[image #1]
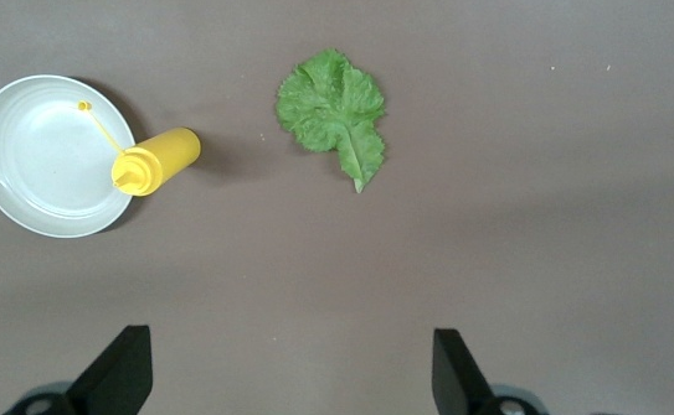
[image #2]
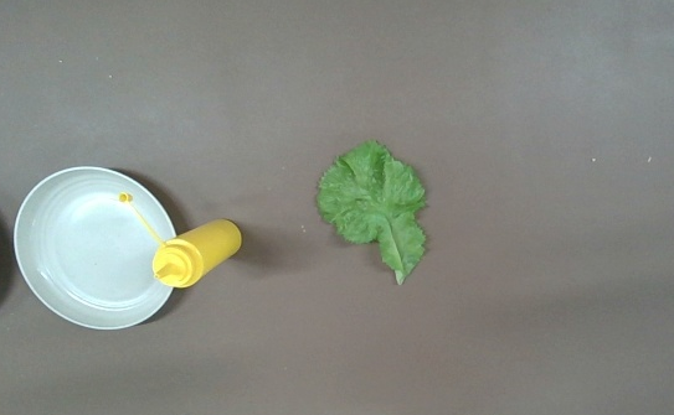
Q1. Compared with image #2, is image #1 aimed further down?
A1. yes

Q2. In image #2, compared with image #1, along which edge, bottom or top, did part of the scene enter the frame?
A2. top

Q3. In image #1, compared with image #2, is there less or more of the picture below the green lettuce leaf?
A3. more

